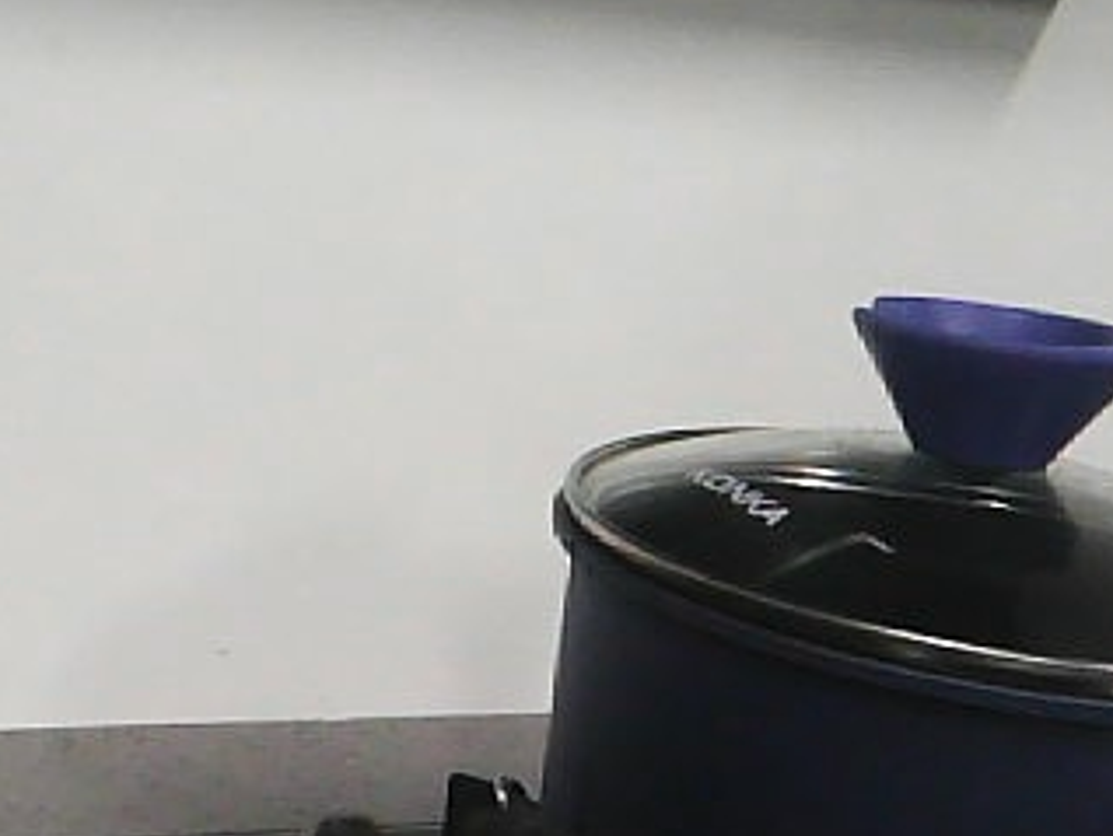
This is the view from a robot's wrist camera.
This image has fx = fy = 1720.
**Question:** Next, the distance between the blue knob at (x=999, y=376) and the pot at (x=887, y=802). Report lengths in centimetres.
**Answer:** 9.3

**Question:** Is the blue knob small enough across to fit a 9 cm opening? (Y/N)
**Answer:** Y

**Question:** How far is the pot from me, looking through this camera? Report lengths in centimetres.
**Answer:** 30.0

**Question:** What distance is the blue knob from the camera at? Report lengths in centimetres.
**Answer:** 34.2

